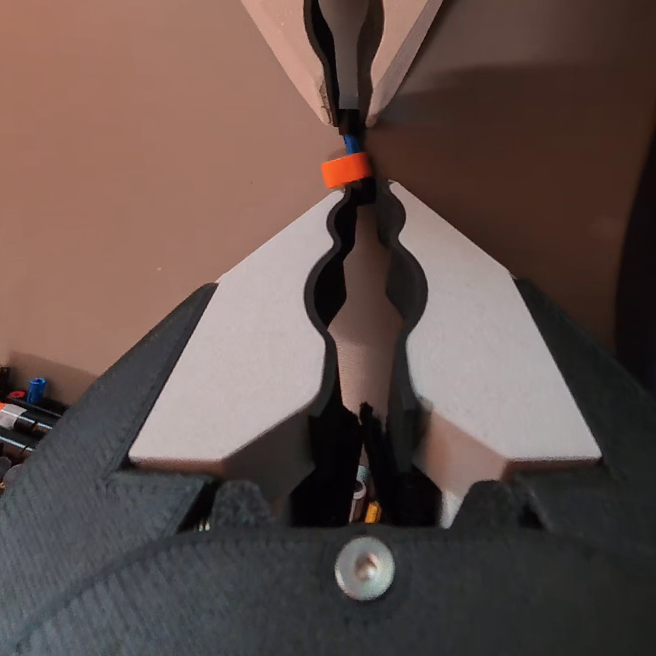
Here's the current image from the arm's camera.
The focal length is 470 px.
depth of point (259,193): 0.158 m.
point (550,251) compared to point (577,533), nearer: Point (577,533).
camera proximity point (9,161) vs point (45,487): Point (45,487).
camera range to point (59,269): 0.189 m.
camera-to-point (125,62) distance: 0.159 m.
3D dist point (125,62) to point (550,251): 0.158 m.
Euclidean point (9,161)–point (577,533): 0.214 m.
